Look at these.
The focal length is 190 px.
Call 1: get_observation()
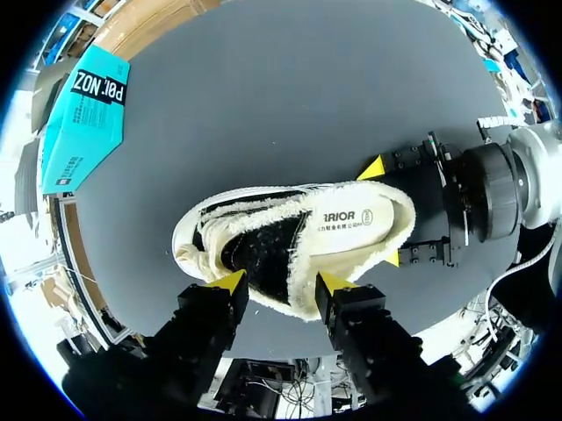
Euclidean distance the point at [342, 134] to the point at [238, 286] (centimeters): 18
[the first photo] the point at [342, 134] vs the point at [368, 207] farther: point at [342, 134]
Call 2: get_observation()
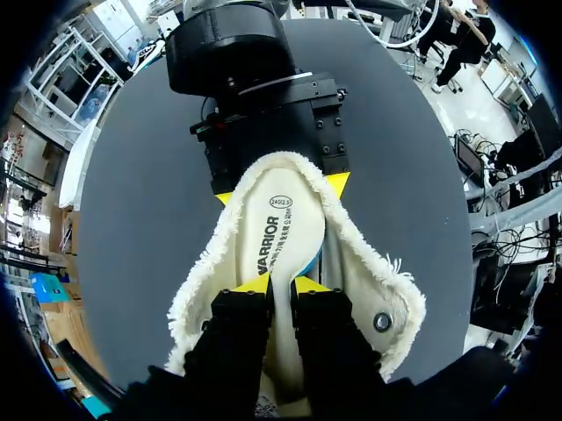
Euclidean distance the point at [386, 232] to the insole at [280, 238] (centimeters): 11
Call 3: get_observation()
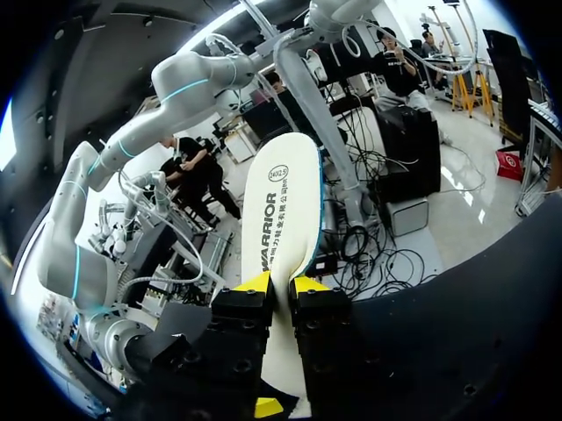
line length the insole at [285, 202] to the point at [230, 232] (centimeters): 198
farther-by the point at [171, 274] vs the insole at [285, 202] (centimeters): 156
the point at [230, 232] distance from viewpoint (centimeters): 201
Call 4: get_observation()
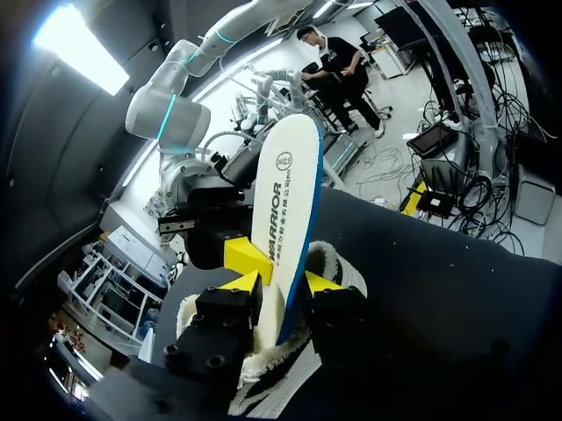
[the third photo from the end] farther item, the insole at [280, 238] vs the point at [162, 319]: point at [162, 319]
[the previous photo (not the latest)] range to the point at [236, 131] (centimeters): 363
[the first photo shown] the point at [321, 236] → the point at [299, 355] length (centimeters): 22
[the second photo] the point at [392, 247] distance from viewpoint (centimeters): 15
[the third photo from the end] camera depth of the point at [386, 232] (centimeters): 15
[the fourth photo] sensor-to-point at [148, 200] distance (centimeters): 393
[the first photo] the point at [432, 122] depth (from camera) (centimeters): 17
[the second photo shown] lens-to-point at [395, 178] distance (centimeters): 17
